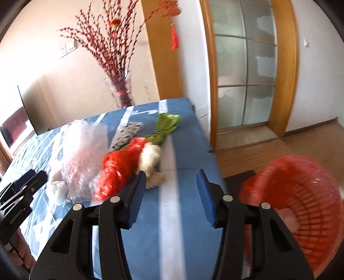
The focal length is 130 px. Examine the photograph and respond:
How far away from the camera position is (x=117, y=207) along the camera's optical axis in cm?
6.8

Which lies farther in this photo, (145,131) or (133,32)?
(133,32)

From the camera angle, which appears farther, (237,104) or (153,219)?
(237,104)

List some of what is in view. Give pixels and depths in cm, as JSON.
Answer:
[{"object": "desk", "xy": [184, 150], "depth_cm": 27.0}]

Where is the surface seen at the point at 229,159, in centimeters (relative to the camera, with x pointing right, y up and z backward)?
(55.3, -18.4, -117.4)

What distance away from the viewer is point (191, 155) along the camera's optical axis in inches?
10.09

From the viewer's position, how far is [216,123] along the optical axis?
1.032 metres

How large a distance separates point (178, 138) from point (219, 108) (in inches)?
45.60

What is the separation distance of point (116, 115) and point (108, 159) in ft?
0.991

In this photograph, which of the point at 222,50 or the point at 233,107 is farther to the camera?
the point at 233,107

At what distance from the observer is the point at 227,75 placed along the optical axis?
1080 millimetres

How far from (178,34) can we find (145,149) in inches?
31.07

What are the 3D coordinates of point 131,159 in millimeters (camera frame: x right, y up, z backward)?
(-71, -34, -222)

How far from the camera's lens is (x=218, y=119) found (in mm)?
1385

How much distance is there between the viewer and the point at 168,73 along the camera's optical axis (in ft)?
2.536

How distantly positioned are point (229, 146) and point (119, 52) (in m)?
1.275

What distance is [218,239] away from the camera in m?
0.128

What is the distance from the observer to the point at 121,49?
0.431 m
